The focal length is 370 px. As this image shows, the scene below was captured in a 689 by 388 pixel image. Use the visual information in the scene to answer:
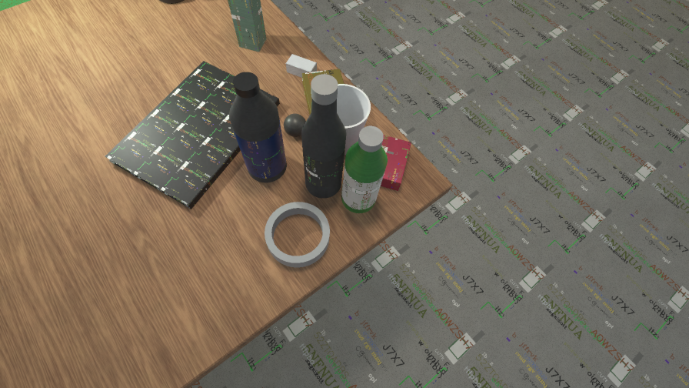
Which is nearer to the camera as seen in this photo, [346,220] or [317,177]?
[317,177]

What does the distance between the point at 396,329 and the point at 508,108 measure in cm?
107.4

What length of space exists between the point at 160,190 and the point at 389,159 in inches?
14.67

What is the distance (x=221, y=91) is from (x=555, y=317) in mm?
1247

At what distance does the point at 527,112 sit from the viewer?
163.8 centimetres

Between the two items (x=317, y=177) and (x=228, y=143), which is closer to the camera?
(x=317, y=177)

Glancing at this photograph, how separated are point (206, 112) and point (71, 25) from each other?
1.219ft

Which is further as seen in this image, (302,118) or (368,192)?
(302,118)

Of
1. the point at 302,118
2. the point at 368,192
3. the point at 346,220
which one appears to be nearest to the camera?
the point at 368,192

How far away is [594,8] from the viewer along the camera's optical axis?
77.83 inches

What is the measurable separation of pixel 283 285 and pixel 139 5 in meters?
0.672

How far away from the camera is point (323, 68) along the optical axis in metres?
0.734

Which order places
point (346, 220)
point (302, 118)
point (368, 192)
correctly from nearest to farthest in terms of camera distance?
point (368, 192) → point (346, 220) → point (302, 118)

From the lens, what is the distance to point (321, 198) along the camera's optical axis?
1.998ft

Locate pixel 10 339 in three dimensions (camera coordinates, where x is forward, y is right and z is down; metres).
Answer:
(0.493, -0.441, 0.192)

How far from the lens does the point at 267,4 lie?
0.806m

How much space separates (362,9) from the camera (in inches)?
73.79

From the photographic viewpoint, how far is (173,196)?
58.0 centimetres

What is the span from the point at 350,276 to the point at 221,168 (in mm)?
771

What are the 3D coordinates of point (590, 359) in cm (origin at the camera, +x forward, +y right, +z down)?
(120.1, 78.9, 53.0)

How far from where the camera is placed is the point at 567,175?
1506 mm

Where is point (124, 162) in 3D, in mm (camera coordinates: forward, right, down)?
(601, -354, -50)

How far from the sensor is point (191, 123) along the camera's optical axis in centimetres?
64.2
